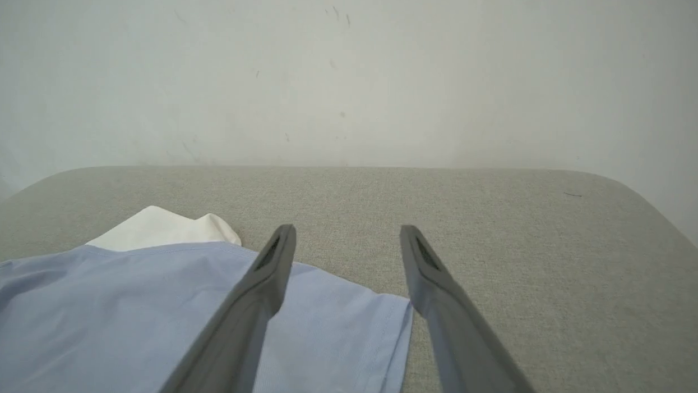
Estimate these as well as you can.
distance from camera to pixel (463, 72) = 445 mm.
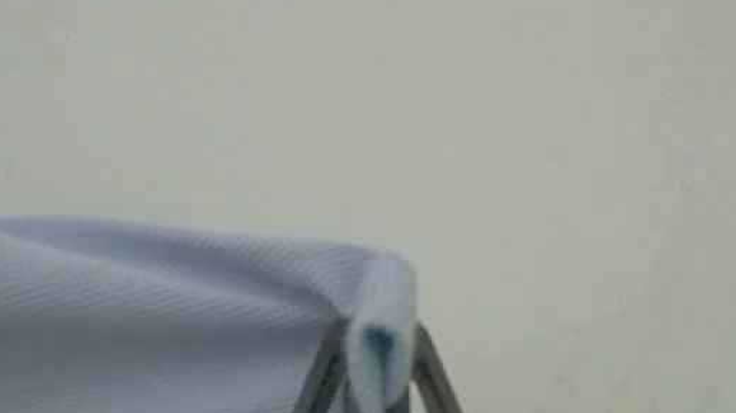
distance from camera to pixel (622, 349) = 254 mm.
